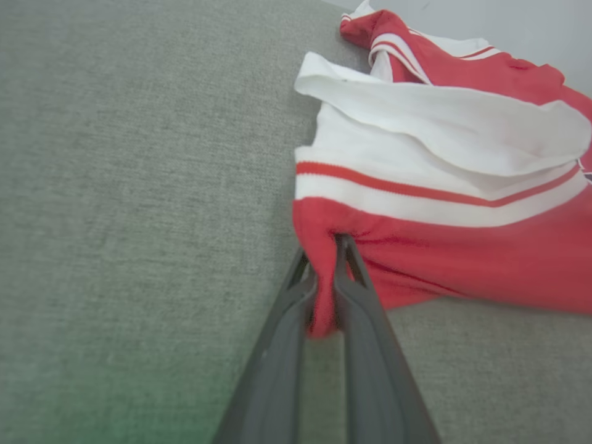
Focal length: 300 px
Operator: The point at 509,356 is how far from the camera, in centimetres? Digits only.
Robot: 10.5
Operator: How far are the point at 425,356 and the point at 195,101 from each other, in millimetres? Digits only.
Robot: 144
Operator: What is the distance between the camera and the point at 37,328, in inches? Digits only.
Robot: 3.3
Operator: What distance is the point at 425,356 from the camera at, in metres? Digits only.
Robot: 0.099
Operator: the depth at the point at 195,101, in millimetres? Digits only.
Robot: 143
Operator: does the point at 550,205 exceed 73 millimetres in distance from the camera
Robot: yes
